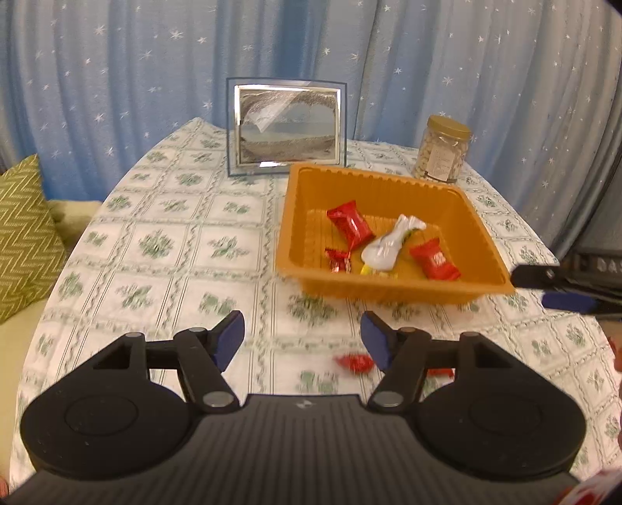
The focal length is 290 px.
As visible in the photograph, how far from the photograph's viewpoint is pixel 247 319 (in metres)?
0.283

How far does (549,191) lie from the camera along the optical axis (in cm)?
93.1

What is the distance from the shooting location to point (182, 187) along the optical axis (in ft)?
1.482

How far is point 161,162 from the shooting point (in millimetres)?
509

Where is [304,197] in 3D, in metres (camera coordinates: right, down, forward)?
(0.001, -0.070, 0.411)

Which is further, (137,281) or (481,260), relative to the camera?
(481,260)

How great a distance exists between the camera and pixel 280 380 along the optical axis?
0.781 feet

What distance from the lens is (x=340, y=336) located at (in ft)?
0.918

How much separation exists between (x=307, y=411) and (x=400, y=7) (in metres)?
0.808

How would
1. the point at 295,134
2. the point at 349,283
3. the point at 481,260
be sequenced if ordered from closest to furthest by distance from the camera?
the point at 349,283, the point at 481,260, the point at 295,134

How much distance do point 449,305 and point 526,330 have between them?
129mm

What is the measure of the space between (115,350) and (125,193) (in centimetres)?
43.7

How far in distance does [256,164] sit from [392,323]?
1.103 ft

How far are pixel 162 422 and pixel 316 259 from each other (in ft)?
1.030

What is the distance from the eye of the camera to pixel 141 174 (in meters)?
0.471

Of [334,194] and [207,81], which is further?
[207,81]

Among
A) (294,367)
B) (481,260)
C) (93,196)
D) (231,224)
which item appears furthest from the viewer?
(93,196)

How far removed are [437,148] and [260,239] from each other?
390mm

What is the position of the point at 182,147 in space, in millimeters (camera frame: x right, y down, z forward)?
(-263, -215, 567)

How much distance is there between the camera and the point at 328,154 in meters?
0.507

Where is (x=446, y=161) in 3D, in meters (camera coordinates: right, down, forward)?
(0.282, -0.166, 0.505)

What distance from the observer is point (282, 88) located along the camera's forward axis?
0.445m

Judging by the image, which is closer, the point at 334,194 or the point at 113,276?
the point at 113,276
